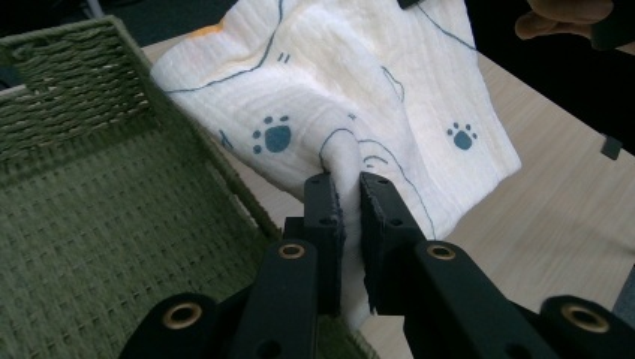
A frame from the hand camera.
> Find the distance between the spot at x=210, y=202 and the camera.
About 31.9 cm
> Find the distance between the spot at x=345, y=129 and the camera.
About 10.7 cm
> Find the distance between the cloth at x=390, y=96 and the camera.
About 13.1 cm
> Find the distance between the spot at x=372, y=89 and the camera.
About 12.9 cm
> Find the distance between the spot at x=584, y=29 and the camera.
About 19.6 cm
> Find the distance between the spot at x=575, y=334 and the camera.
About 5.1 cm
